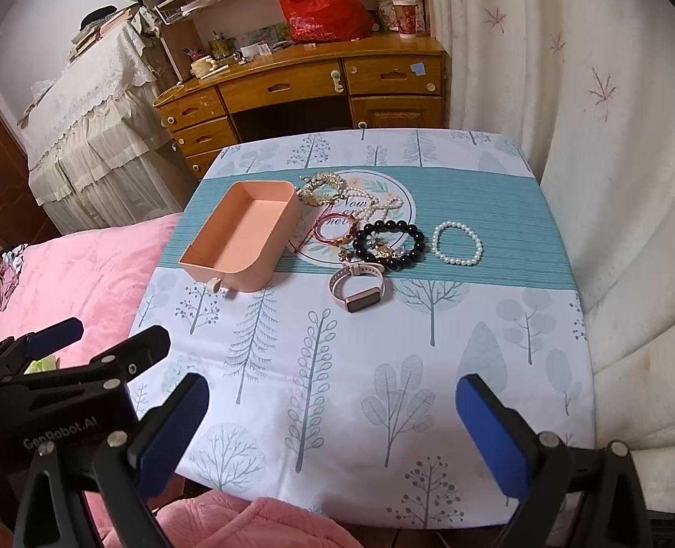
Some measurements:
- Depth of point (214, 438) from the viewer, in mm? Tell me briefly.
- I'd say 285 mm.
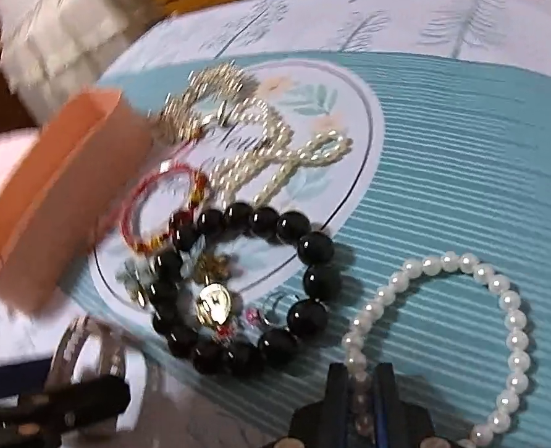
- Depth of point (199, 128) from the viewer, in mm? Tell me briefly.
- I'd say 251 mm.
